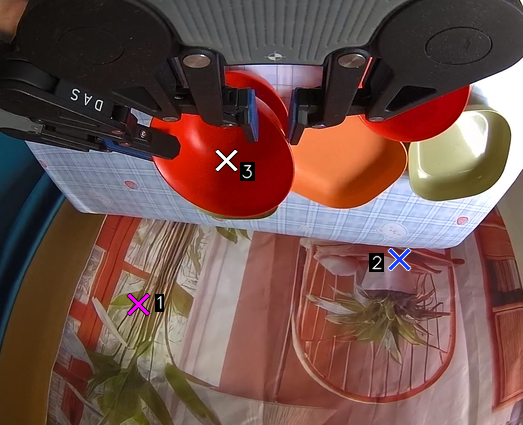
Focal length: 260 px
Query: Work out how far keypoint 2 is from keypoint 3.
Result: 0.531 m.
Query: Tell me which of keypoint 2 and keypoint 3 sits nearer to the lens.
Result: Keypoint 3.
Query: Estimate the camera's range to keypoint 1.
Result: 0.507 m.
